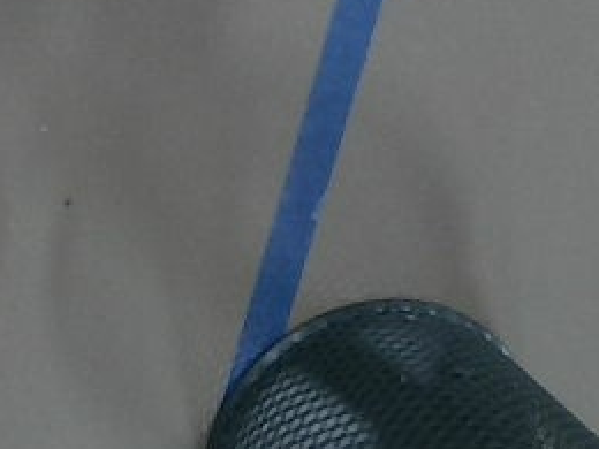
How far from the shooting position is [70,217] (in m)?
0.221

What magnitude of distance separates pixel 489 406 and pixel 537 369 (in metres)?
0.064

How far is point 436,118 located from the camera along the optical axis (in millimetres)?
236

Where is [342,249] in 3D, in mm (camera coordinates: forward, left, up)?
(239, -10, -6)

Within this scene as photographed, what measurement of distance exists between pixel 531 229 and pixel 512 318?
0.023m

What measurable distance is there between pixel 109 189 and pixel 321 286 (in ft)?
0.171

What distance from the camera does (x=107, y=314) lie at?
22.9 cm

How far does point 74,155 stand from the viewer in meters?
0.218

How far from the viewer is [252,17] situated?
8.65 inches

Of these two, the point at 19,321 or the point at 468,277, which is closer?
the point at 19,321

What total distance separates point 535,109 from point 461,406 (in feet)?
0.251

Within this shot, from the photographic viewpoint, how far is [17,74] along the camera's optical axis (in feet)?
0.692

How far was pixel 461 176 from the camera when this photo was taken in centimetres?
24.2

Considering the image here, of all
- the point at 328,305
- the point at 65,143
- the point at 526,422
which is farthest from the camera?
the point at 328,305

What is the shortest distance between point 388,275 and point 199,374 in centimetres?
4.8

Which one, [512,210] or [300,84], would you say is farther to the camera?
[512,210]

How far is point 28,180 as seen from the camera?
21.7 centimetres

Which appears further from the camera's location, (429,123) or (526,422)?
(429,123)

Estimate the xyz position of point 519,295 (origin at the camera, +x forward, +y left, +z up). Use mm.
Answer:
(254, -53, -17)

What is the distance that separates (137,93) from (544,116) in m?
0.093

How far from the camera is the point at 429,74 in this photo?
0.233 m

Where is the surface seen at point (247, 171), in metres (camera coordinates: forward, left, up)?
(0.228, 0.011, 0.011)

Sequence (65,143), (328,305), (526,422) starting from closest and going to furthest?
1. (526,422)
2. (65,143)
3. (328,305)
